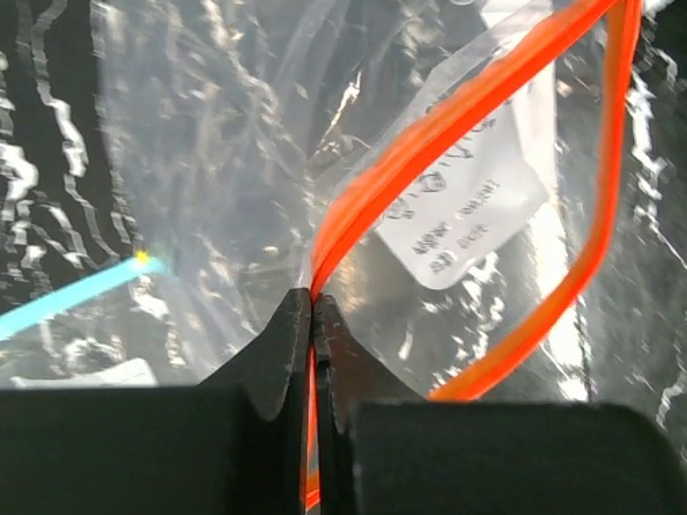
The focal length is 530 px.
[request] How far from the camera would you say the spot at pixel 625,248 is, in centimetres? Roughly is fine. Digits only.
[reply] 29
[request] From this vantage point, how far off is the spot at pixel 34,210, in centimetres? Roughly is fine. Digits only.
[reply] 37
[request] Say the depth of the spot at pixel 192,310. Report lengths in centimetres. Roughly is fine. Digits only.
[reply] 36
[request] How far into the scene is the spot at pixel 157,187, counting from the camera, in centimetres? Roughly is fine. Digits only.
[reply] 34
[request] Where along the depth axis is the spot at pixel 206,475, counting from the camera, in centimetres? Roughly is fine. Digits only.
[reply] 3
